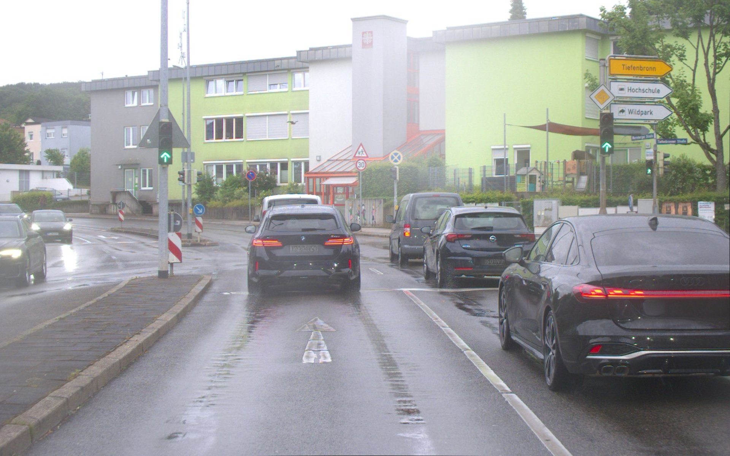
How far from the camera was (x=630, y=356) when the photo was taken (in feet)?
31.2

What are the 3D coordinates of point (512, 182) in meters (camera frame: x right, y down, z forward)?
(7.52, -2.05, 65.32)

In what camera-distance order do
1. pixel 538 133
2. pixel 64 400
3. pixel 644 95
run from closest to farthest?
pixel 64 400 < pixel 644 95 < pixel 538 133

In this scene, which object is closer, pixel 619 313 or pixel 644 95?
pixel 619 313

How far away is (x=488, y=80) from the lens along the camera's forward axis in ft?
243

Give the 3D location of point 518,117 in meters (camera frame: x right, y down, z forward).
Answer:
(8.77, -5.89, 73.09)

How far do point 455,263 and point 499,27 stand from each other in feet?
173

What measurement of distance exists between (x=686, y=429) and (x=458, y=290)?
12985mm

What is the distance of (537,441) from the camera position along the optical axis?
8.33 metres

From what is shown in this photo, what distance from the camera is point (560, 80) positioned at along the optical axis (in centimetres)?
7166

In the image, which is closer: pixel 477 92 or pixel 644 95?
pixel 644 95

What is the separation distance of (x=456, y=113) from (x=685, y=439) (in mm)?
70002

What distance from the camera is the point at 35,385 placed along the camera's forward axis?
963 cm

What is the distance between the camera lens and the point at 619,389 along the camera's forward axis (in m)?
9.57

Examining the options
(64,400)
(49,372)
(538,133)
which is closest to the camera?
(64,400)

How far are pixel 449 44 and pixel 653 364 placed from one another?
70.3 metres

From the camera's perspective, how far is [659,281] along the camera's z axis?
31.0 feet

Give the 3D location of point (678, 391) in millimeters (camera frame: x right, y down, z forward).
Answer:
(2314, 1225, 9556)

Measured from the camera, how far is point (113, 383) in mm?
10764

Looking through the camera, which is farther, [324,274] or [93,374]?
[324,274]

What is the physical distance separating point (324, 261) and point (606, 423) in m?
11.9

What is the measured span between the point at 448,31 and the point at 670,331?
66.5 meters

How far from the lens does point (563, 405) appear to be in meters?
9.79
